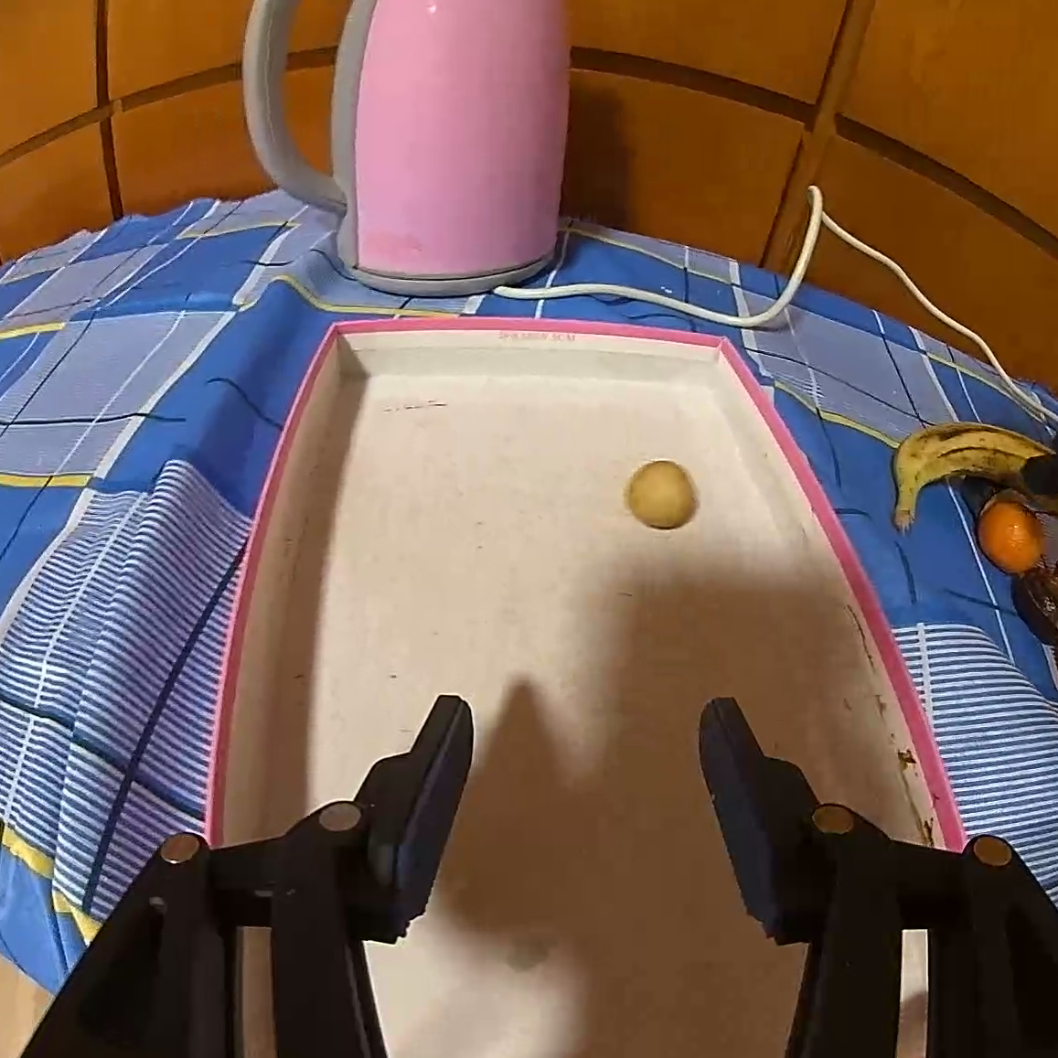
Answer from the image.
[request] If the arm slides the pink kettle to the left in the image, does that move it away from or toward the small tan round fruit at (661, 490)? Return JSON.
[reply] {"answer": "away from"}
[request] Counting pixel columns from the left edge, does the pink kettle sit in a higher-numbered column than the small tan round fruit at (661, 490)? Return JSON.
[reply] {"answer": "no"}
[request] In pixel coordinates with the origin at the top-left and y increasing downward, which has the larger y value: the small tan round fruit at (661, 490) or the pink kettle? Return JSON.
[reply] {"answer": "the small tan round fruit"}
